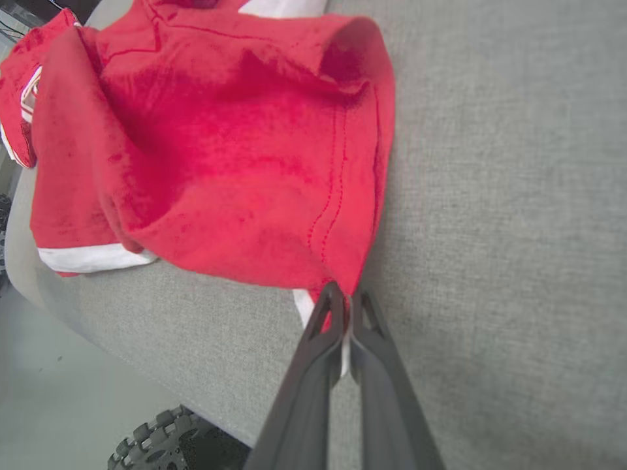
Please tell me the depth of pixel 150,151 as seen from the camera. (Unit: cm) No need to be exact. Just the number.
17
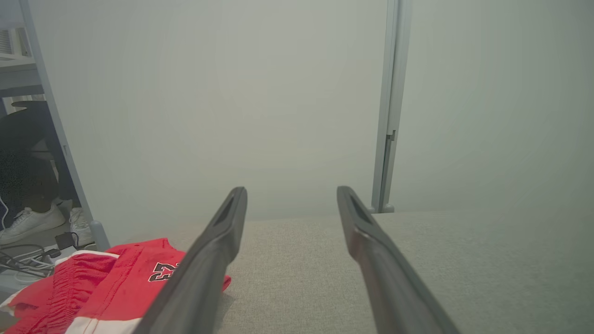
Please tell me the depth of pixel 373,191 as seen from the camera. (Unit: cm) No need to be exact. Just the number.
77
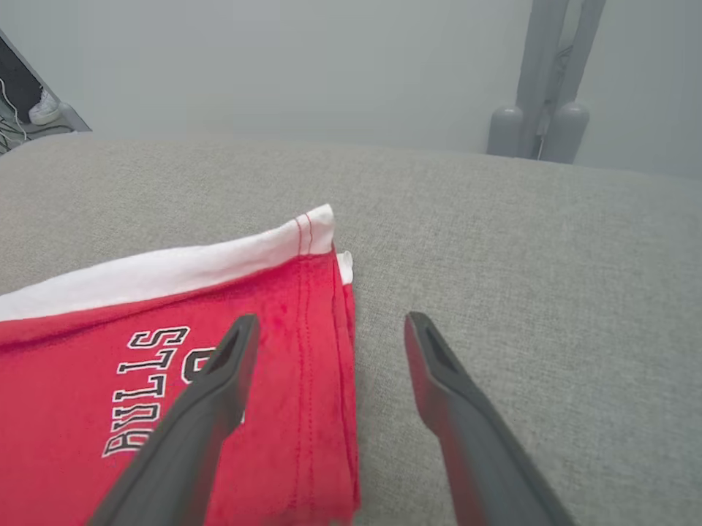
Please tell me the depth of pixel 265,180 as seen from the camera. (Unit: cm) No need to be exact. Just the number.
27
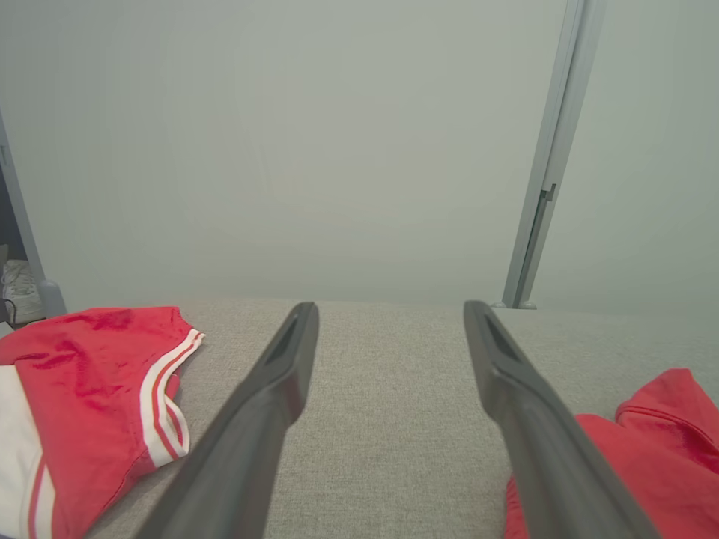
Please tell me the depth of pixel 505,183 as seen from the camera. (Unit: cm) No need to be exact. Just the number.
69
